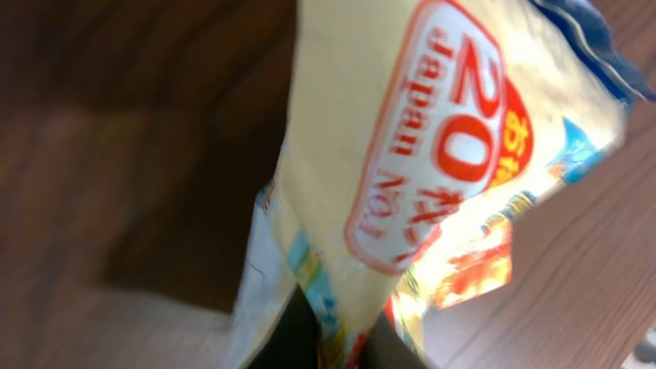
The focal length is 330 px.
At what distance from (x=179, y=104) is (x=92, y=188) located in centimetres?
5.1

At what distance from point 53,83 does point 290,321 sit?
133 millimetres

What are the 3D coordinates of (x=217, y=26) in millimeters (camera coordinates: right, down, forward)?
(-47, -69, 144)

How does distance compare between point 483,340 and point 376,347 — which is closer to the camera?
point 376,347

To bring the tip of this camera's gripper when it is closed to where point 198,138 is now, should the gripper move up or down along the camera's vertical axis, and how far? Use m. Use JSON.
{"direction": "up", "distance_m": 0.055}

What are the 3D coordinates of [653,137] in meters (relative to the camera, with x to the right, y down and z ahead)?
(0.280, -0.038, 0.281)

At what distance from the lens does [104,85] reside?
0.134 m

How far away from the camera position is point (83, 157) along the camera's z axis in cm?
13.7

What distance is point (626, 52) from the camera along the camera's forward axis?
0.242m

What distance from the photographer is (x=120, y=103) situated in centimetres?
13.8

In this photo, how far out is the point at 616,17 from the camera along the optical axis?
23.1 centimetres

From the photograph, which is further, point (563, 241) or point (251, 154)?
point (563, 241)

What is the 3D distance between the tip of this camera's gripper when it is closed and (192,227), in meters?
0.092

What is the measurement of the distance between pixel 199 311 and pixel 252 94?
0.113 meters

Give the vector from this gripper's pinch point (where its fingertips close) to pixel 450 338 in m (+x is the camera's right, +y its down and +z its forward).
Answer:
(0.093, 0.080, 0.149)

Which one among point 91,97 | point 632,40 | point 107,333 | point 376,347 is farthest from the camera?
point 632,40

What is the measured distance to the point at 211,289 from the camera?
0.558 ft

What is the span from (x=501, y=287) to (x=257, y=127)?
0.716ft

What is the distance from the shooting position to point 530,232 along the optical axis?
0.251 metres

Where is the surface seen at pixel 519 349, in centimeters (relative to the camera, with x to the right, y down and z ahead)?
(16.5, 14.1, 28.0)

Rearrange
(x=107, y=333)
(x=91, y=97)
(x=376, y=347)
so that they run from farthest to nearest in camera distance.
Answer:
(x=107, y=333) > (x=91, y=97) > (x=376, y=347)

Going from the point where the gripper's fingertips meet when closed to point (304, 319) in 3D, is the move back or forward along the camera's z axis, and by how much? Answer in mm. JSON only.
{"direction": "back", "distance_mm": 24}

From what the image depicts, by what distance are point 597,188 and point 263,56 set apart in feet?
0.928

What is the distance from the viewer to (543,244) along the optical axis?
26.0cm

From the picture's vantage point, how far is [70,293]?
14.7 cm

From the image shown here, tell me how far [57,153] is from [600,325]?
44.7 cm

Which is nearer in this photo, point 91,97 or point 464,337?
point 91,97
